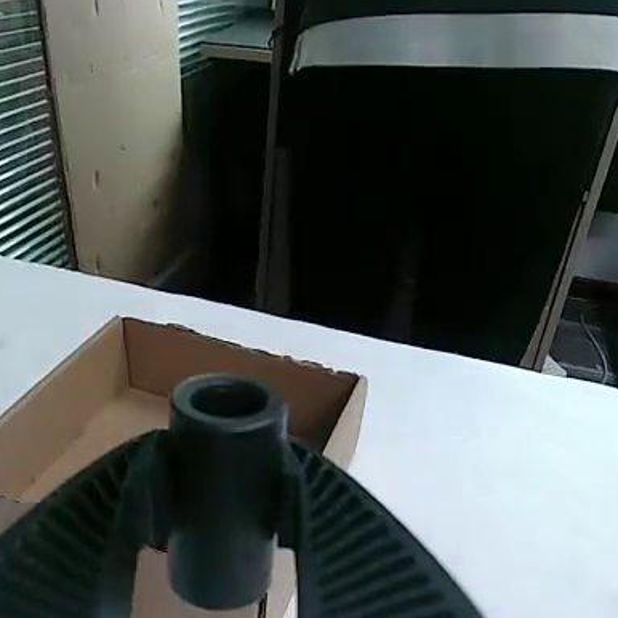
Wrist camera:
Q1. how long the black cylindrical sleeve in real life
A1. 0.043 metres

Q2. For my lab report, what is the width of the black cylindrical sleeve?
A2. 0.020 metres

